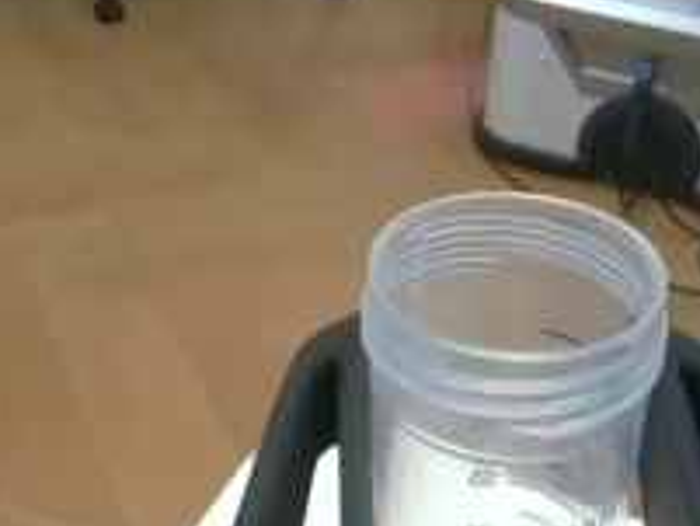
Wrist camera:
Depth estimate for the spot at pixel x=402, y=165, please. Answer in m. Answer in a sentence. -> That's 1.91m.
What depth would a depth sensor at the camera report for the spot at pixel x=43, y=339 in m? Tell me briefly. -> Somewhere near 1.50m.
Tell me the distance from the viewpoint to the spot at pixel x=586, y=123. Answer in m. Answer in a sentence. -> That's 1.82m.
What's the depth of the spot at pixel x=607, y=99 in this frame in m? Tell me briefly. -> About 1.80m.
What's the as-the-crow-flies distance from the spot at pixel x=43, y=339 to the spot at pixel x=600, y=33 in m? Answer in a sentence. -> I'd say 0.94m.
